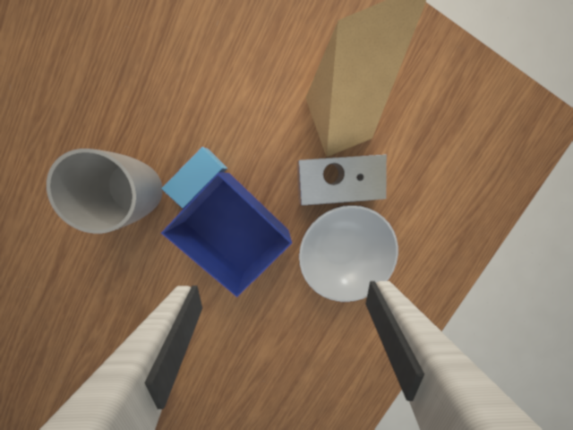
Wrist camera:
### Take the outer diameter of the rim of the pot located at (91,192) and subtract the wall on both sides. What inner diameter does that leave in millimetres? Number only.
98

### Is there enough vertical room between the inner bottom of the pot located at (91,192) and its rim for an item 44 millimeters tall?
yes

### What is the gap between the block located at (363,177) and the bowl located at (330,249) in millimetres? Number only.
10

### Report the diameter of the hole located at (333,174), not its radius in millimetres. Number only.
35

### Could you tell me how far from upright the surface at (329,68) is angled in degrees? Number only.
0

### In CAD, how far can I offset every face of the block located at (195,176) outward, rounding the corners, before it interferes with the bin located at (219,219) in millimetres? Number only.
6

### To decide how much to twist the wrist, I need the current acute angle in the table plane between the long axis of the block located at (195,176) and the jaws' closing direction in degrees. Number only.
43

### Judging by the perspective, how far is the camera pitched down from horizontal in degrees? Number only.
79

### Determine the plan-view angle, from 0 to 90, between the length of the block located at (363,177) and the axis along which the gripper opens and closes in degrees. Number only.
3

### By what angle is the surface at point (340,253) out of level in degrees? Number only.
0

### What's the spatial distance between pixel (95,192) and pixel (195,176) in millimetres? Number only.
158

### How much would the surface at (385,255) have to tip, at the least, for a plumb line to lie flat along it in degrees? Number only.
32

